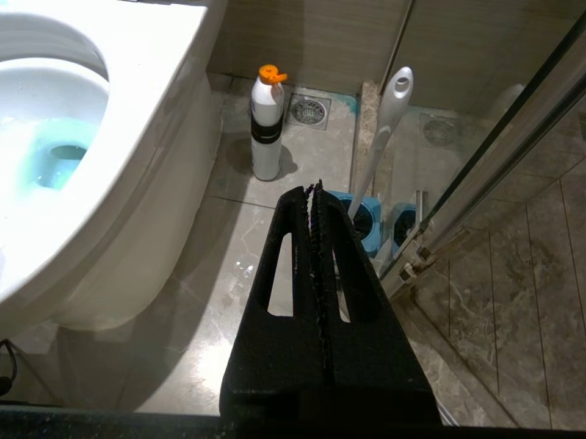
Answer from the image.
The true width of the white bottle at (268, 89) is 56 mm.
